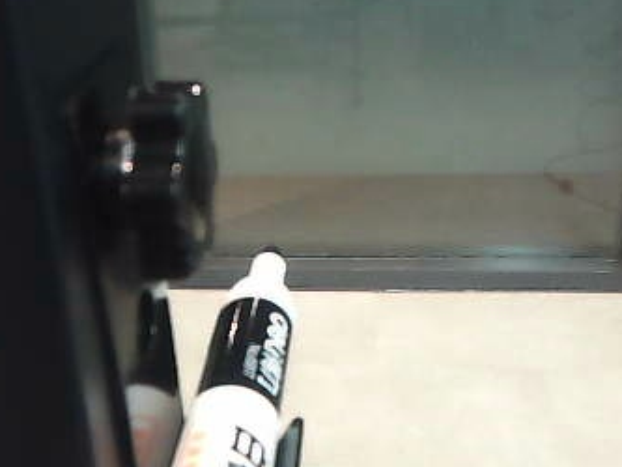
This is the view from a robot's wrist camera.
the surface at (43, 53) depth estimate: 7.3 cm.
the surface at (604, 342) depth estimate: 174.7 cm.
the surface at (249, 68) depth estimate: 153.2 cm.
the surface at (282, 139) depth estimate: 159.0 cm.
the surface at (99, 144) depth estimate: 8.1 cm.
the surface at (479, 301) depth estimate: 186.5 cm.
